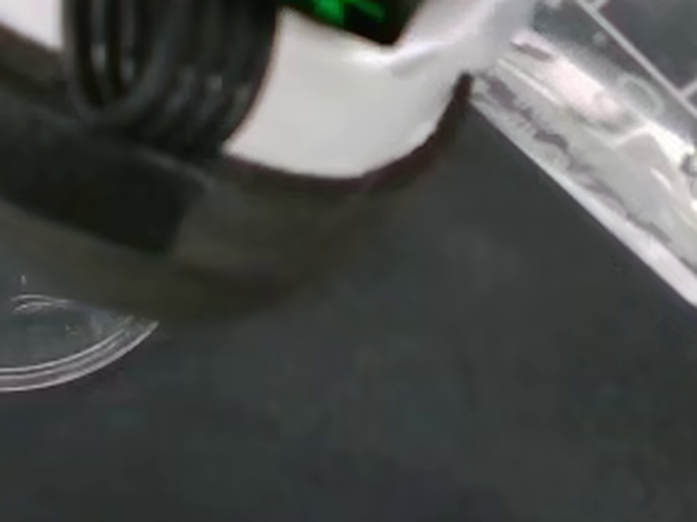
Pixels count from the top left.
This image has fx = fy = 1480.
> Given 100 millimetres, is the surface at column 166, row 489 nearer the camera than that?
No
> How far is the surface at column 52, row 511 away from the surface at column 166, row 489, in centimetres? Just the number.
1.8
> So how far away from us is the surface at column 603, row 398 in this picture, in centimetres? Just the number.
25.8
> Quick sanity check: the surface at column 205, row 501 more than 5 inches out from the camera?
Yes
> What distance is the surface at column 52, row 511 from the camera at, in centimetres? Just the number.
23.6
